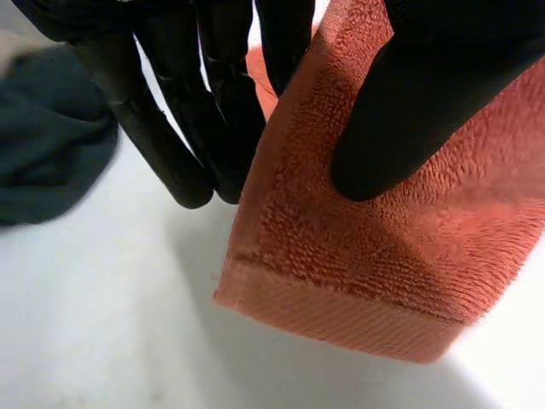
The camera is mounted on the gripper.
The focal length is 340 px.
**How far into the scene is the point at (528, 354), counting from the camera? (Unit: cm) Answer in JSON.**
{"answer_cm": 12.3}

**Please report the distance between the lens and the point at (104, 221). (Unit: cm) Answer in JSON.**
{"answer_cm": 23.4}

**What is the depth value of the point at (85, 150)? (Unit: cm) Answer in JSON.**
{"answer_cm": 27.5}

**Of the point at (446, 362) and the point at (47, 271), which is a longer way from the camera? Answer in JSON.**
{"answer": "point at (47, 271)"}

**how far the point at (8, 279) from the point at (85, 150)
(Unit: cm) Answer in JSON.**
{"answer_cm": 11.2}

